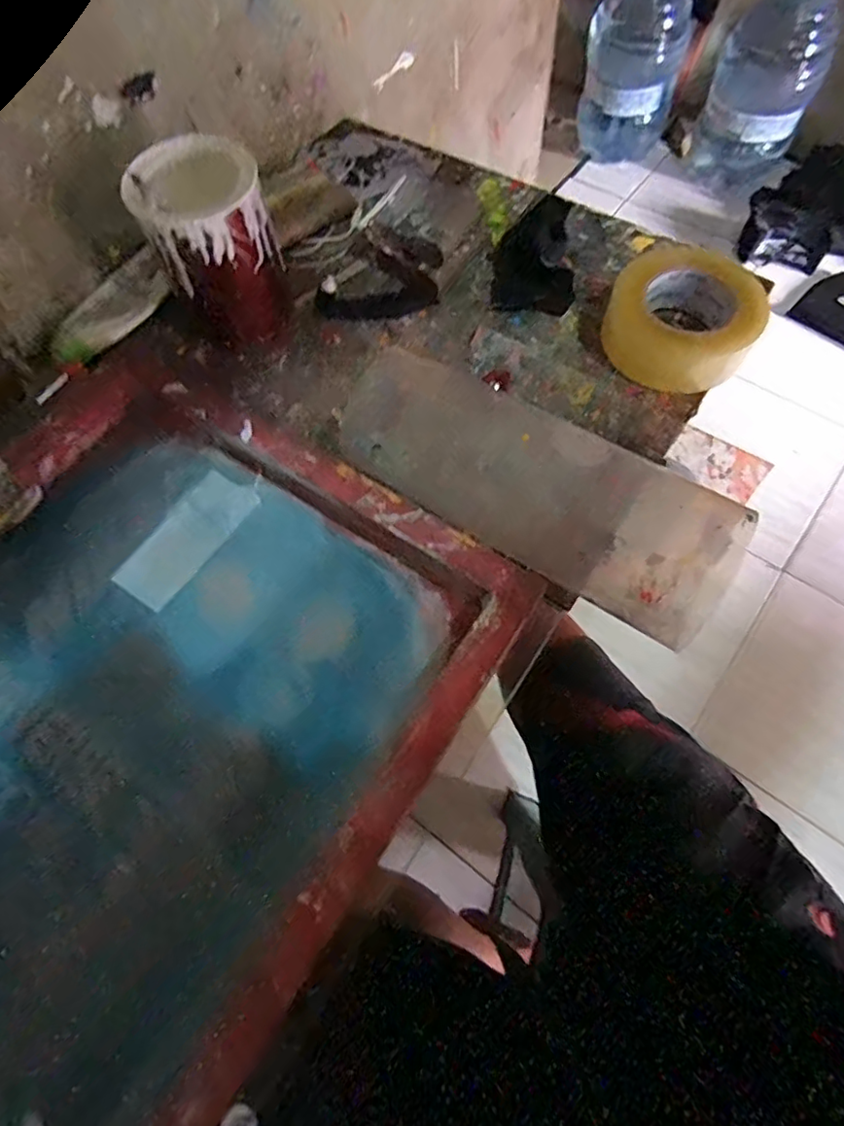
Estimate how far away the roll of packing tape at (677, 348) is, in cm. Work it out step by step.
Endpoints: (602, 318), (770, 318)
Actual span ≈ 15.5 cm
Span in pixels = 770 - 602 = 168 px
Focal length ≈ 570 px
Depth = focal length × actual span / span in pixels = 570 × 15.5 / 168 = 52.6 cm
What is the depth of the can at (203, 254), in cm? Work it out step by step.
Endpoints: (155, 143), (275, 337)
Actual span ≈ 20.9 cm
Span in pixels = √((275 - 155)² + (337 - 143)²) = 228 px
Depth = focal length × actual span / span in pixels = 570 × 20.9 / 228 = 52.2 cm
